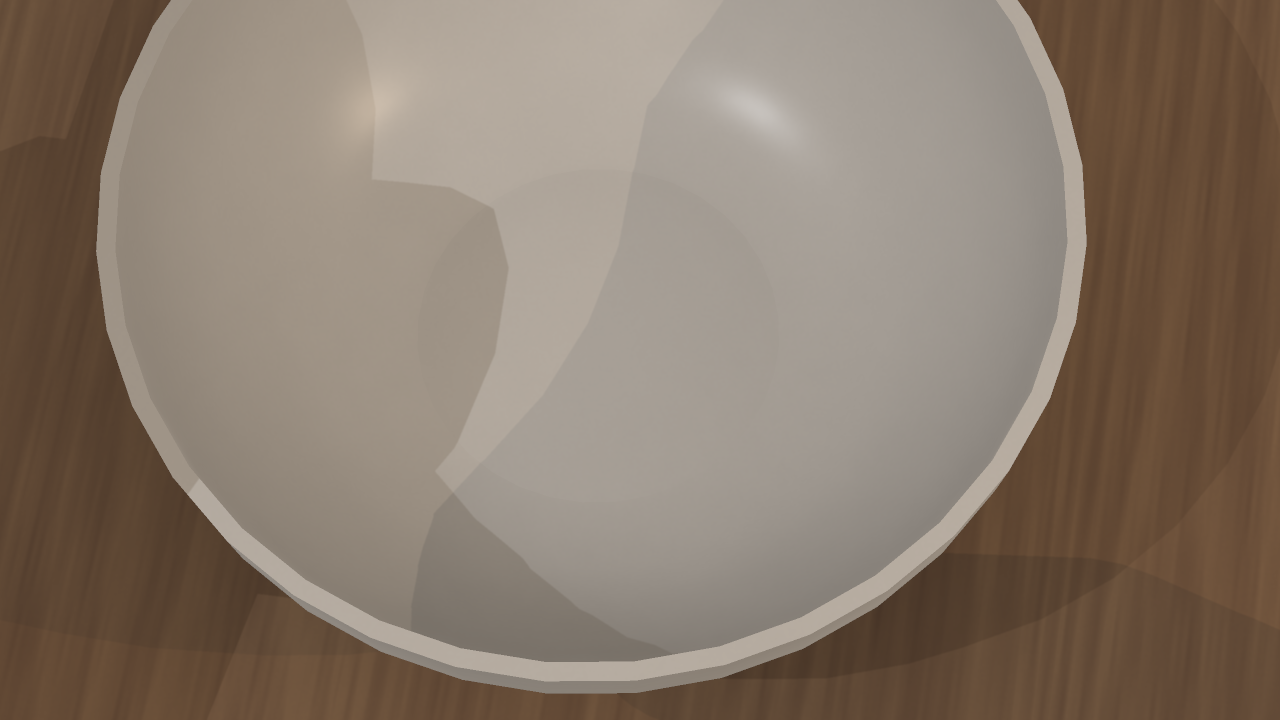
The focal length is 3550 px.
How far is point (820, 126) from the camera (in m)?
0.61
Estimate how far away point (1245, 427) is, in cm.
60.1
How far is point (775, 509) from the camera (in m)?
0.59
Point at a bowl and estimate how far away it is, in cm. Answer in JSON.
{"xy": [590, 310], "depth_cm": 60.7}
